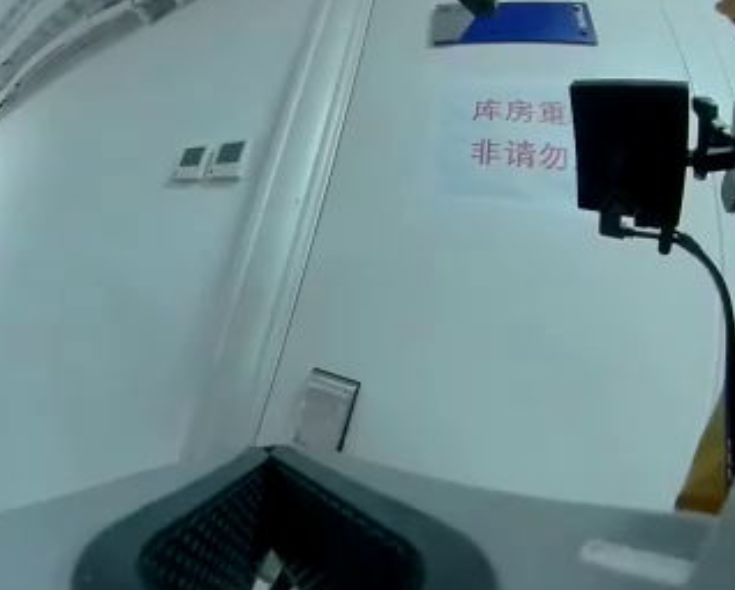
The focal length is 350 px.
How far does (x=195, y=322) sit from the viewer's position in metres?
0.565

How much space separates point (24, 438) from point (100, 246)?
24.82 inches

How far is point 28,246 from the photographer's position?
2.809ft

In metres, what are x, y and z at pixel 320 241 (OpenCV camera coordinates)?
(-0.072, -0.084, 0.543)

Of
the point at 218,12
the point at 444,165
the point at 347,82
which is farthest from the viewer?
the point at 218,12

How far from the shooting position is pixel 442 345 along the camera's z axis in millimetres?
466

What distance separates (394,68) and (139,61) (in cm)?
98.2

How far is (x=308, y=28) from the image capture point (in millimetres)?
674

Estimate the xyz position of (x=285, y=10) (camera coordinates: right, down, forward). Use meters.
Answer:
(-0.161, -0.727, 0.726)

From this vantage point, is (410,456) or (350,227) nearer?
(410,456)

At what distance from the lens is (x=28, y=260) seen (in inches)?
32.80

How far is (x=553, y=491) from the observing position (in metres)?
0.393

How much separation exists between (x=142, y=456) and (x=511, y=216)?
0.733m

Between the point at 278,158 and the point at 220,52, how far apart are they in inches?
19.59

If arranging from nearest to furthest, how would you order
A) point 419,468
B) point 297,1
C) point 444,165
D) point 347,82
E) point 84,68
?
point 419,468, point 444,165, point 347,82, point 297,1, point 84,68

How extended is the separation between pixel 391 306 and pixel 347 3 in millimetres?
674

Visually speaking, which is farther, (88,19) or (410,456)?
(88,19)

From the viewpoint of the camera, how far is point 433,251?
497 mm

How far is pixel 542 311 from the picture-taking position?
0.446m

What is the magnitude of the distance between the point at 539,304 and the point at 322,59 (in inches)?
23.00

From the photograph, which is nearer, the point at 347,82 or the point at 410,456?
the point at 410,456

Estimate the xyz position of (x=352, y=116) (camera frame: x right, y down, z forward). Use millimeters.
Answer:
(-14, -314, 587)

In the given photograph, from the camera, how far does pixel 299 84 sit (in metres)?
0.611
